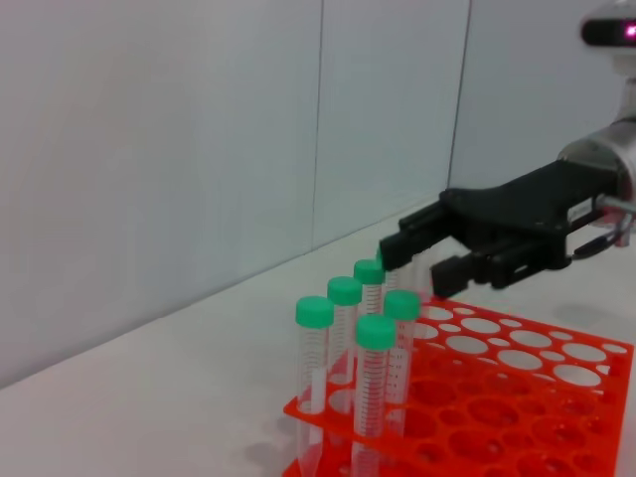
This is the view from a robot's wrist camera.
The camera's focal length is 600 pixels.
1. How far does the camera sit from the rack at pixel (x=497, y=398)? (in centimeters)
37.3 cm.
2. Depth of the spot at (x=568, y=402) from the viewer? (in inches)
15.0 in.
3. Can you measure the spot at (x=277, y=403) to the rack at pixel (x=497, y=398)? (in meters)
0.159 m.
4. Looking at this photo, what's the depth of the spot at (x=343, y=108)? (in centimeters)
71.5 cm.
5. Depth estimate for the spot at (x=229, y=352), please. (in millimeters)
512 mm.
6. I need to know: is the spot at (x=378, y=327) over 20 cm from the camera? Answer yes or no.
Yes.
